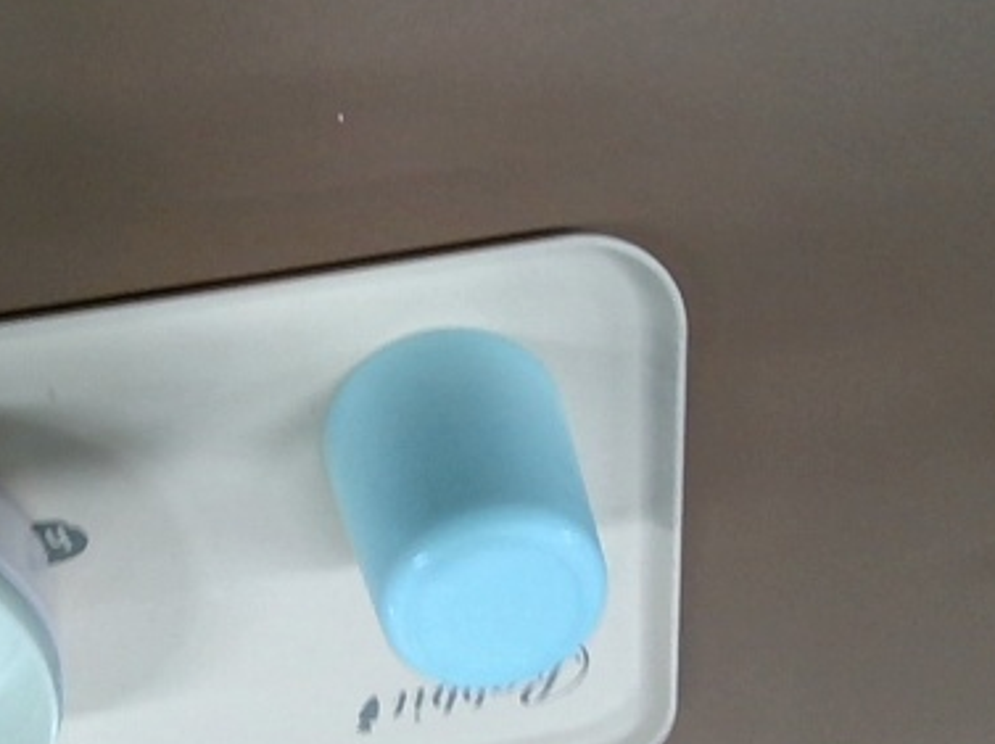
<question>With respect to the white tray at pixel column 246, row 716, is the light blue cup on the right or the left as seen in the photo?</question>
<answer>Right.</answer>
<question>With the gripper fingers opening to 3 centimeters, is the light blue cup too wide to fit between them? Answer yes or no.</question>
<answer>Yes.</answer>
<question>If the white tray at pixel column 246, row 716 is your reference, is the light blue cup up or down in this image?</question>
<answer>Up.</answer>
